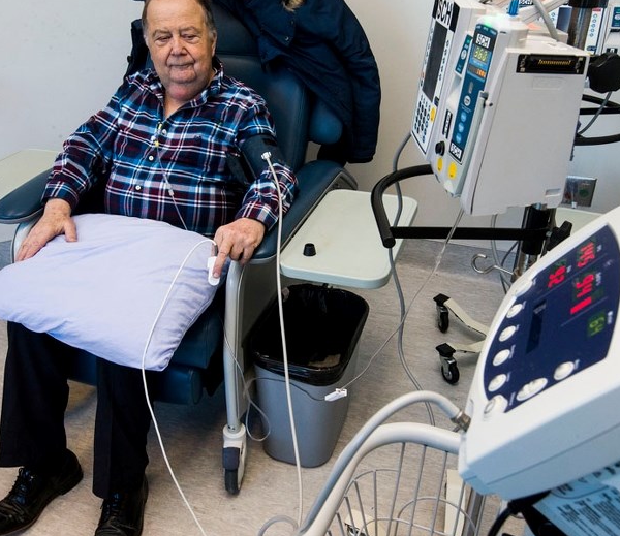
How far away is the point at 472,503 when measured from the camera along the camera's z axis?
111 centimetres

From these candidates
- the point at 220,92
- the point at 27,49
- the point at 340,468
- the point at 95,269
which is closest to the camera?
the point at 340,468

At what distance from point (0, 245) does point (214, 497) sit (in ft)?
4.89

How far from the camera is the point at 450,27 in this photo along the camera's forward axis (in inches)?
46.0

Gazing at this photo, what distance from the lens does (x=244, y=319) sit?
166 centimetres

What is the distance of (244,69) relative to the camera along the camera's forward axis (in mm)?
1906

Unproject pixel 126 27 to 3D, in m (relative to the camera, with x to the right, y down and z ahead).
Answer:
(-0.64, -0.84, 2.20)

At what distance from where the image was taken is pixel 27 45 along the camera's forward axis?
226 cm

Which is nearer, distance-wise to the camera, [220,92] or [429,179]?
[220,92]

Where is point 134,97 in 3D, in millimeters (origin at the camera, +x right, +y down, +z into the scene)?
(-494, -481, 1783)

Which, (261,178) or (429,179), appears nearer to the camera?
(261,178)

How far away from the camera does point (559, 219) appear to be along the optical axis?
1576mm

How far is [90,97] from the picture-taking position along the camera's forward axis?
92.8 inches

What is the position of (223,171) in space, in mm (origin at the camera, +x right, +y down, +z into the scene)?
(-236, -263, 1732)

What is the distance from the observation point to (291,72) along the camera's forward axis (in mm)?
1853

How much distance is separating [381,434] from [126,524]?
39.3 inches

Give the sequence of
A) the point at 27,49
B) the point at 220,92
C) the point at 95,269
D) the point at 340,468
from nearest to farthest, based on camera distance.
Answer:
the point at 340,468 < the point at 95,269 < the point at 220,92 < the point at 27,49

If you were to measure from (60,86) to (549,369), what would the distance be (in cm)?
222

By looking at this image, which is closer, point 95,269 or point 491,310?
point 95,269

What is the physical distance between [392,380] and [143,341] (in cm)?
94

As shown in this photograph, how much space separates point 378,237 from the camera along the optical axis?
1.45m

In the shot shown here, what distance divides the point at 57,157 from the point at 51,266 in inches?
17.5

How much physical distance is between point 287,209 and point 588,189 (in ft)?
3.86
